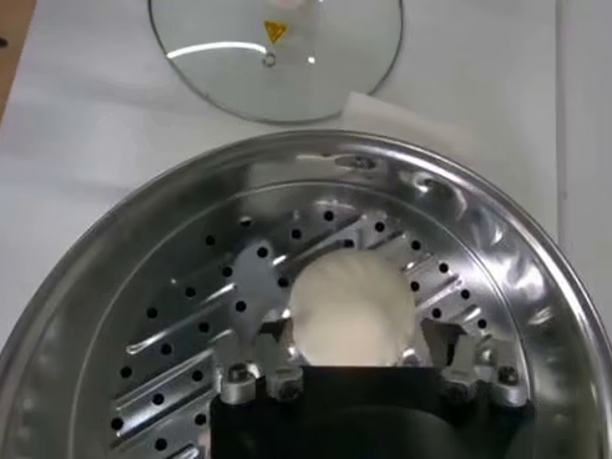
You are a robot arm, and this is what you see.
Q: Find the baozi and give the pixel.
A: (348, 312)
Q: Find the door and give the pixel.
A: not in the image
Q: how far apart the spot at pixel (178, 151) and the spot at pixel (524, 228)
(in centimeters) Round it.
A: around 34 centimeters
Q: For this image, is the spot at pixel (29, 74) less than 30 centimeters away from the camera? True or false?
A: false
